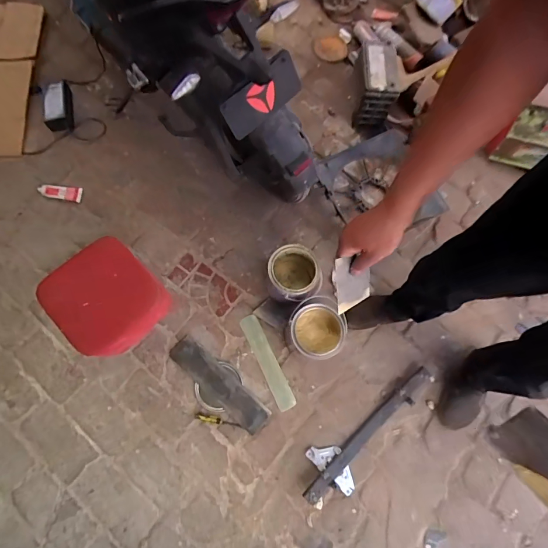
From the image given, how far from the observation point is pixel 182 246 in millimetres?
1225

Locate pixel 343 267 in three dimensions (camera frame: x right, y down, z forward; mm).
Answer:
(116, -10, 594)

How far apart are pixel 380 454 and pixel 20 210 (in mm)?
1410

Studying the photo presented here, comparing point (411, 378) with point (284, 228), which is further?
point (284, 228)

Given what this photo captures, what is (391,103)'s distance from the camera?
125.7cm

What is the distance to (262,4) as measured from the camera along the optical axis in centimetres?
152.1

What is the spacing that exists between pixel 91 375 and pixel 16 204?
2.243ft

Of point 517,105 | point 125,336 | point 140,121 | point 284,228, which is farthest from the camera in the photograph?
point 140,121

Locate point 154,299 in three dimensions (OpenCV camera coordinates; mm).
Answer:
(-347, 75, 1032)

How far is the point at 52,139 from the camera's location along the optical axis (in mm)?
1324

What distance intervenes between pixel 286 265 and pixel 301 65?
89.4 cm

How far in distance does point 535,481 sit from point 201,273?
1052 mm

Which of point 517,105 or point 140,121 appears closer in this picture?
point 517,105

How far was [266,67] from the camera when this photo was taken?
2.431ft

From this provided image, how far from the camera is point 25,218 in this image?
3.994ft

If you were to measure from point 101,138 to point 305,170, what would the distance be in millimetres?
845

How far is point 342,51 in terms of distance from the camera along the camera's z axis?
1.52m

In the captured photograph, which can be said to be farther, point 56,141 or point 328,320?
point 56,141

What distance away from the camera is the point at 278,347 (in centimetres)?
114.7

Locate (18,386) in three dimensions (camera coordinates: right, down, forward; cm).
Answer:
(-75.9, 33.5, 105.9)

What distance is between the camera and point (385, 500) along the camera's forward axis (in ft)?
3.43

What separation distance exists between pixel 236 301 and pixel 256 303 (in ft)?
0.21

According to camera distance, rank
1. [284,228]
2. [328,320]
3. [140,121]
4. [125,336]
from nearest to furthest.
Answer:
[125,336]
[328,320]
[284,228]
[140,121]
